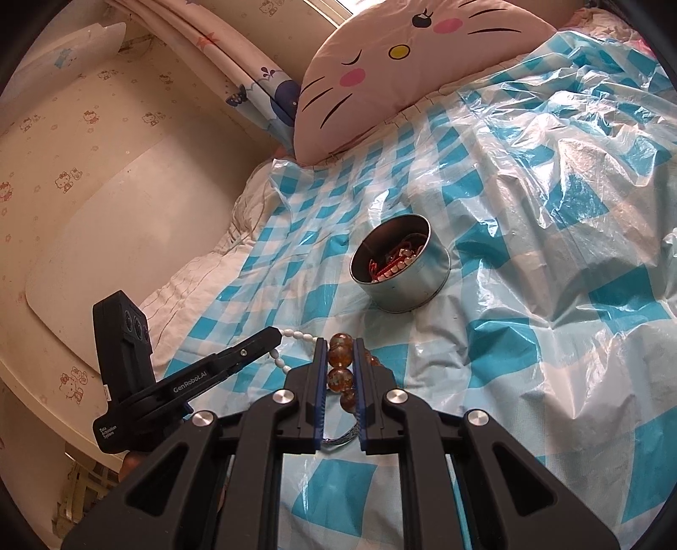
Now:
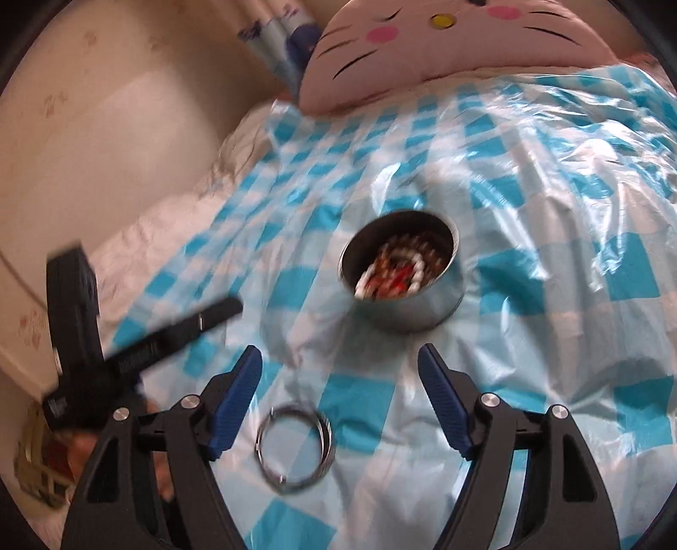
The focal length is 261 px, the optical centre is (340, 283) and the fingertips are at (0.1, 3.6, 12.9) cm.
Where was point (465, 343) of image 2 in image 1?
[454, 298]
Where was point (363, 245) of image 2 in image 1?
[367, 253]
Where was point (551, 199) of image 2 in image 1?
[501, 176]
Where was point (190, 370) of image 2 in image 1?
[240, 387]
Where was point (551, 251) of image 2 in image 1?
[506, 213]
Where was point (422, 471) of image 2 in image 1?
[438, 400]
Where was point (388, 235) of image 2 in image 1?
[384, 242]
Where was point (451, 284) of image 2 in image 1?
[437, 262]
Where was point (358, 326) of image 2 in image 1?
[374, 315]
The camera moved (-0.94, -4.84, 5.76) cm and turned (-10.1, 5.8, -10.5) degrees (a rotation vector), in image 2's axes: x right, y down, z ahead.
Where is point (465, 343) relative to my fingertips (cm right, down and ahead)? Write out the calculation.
In image 1: (454, 298)
Lens distortion: significant, but it mostly cancels in the depth
With the camera's turn undone = (454, 298) rotated by (10.1, -5.8, 10.5) degrees = (423, 270)
Shift in y = 270 - 343 = -73 px
Pixels from centre = 270 - 283 = -13 px
Depth = (focal length × move down - pixels from centre × move ahead) / shift = (261 × (-4.84) - (-13) × 5.76) / (-73) = (-1263.24 - (-74.88)) / (-73) = -1188.36 / (-73) = 16.3 cm
Right of the camera ≈ 8.7 cm
Down from the camera ≈ 4.1 cm
Offset = (right, down, depth) - fingertips = (8.7, 4.1, 16.3) - (0.1, 3.6, 12.9) = (8.6, 0.5, 3.4) cm
Would the fingertips close on that exact spot? no
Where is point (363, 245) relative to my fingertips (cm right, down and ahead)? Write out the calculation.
In image 1: (367, 253)
Lens distortion: small
With the camera's turn undone = (367, 253) rotated by (10.1, -5.8, 10.5) degrees = (350, 209)
Shift in y = 209 - 245 = -36 px
Pixels from centre = 209 - 283 = -74 px
Depth = (focal length × move down - pixels from centre × move ahead) / shift = (261 × (-4.84) - (-74) × 5.76) / (-36) = (-1263.24 - (-426.24)) / (-36) = -837 / (-36) = 23.2 cm
Right of the camera = (x - centre x) × depth / focal length = (363 - 340) × 23.2 / 261 = 2.0 cm
Down from the camera = (y - centre y) × depth / focal length = (245 - 283) × 23.2 / 261 = -3.4 cm
Offset = (right, down, depth) - fingertips = (2.0, -3.4, 23.2) - (0.1, 3.6, 12.9) = (1.9, -7.0, 10.3) cm
Would the fingertips close on that exact spot? no
